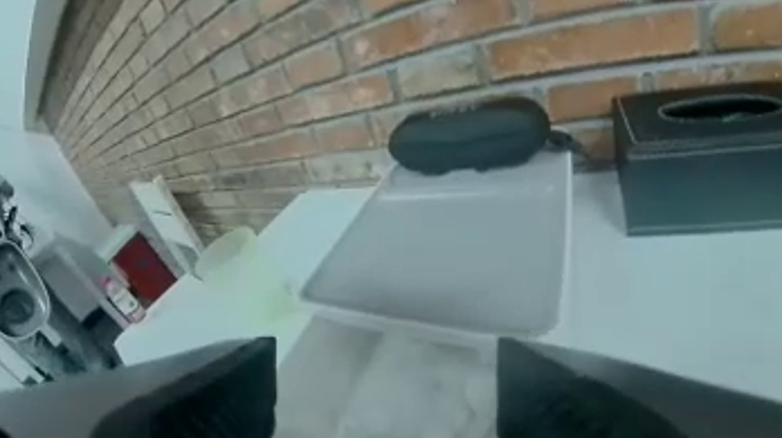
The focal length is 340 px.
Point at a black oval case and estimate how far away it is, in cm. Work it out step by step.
Position in the image: (470, 131)
Opposite edges: (392, 153), (549, 122)
Size in pixels = √((549 - 392)² + (153 - 122)²) = 160 px
True size ≈ 15.2 cm
Distance = focal length × true size / size in pixels = 340 × 15.2 / 160 = 32.3 cm
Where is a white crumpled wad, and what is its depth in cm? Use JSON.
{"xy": [414, 423], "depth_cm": 19.1}
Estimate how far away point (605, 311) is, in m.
0.232
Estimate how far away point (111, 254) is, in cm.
147.6
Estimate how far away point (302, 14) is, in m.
0.444
